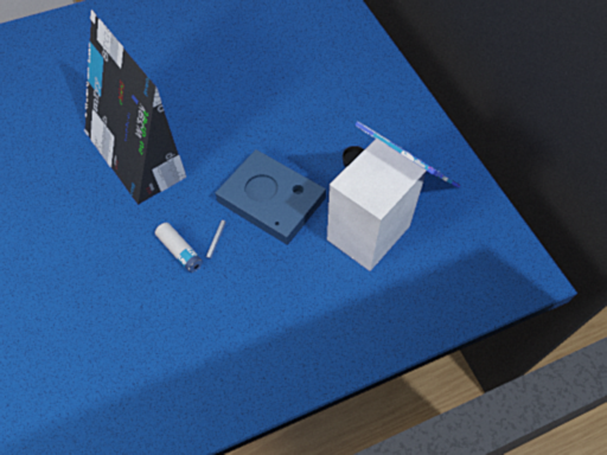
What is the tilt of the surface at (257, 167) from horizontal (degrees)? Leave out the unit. 0
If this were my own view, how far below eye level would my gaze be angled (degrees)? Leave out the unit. 60
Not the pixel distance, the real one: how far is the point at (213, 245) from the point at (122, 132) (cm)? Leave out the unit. 18.4
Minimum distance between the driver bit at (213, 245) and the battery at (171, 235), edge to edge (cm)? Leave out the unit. 0.9
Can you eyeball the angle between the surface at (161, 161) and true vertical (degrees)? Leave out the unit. 0
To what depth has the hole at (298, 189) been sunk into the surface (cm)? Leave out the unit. 1.5
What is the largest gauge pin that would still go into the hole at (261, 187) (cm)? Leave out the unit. 4.3
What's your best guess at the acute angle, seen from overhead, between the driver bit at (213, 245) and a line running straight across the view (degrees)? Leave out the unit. 74
